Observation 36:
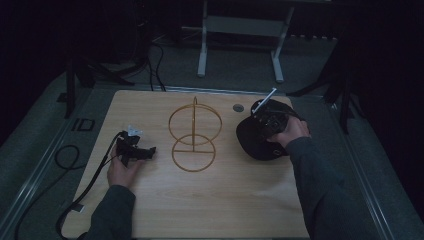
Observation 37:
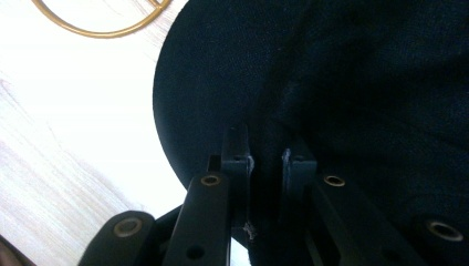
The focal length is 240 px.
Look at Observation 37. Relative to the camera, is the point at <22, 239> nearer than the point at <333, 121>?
No

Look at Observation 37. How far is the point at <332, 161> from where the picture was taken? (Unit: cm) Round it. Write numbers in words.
Thirteen centimetres

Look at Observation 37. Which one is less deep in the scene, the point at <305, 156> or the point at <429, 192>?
The point at <305, 156>

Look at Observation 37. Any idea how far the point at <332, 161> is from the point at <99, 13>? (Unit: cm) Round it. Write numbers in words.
Twenty-five centimetres

